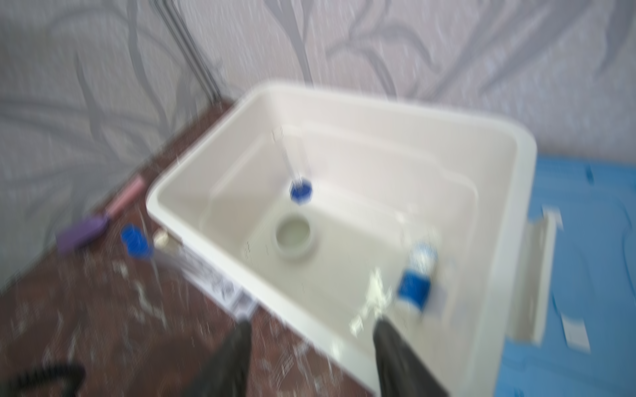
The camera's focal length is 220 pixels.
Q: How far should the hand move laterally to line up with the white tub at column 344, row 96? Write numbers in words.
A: five centimetres right
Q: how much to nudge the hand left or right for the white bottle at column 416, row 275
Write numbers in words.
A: fourteen centimetres right
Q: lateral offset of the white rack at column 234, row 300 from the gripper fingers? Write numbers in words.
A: ten centimetres left
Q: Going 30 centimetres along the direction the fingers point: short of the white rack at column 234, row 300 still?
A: no
